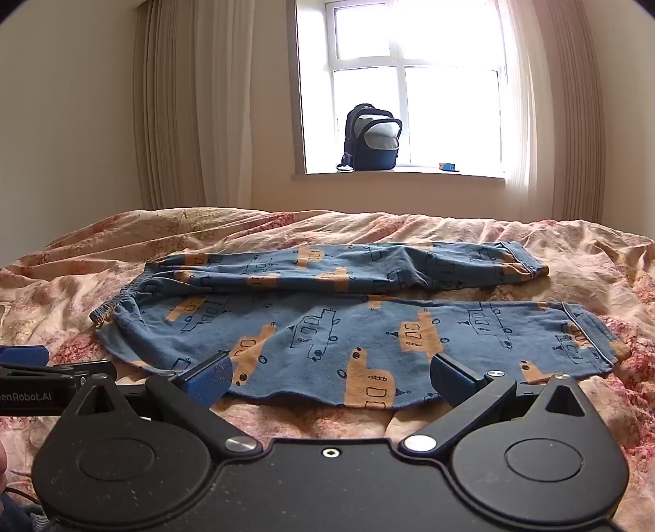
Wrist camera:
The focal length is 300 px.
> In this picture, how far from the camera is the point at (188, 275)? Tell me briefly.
Roughly 412 mm.
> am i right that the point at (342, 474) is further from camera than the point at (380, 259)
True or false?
False.
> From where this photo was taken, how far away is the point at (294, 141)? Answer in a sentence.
The camera is 1753 mm from the point at (294, 141).
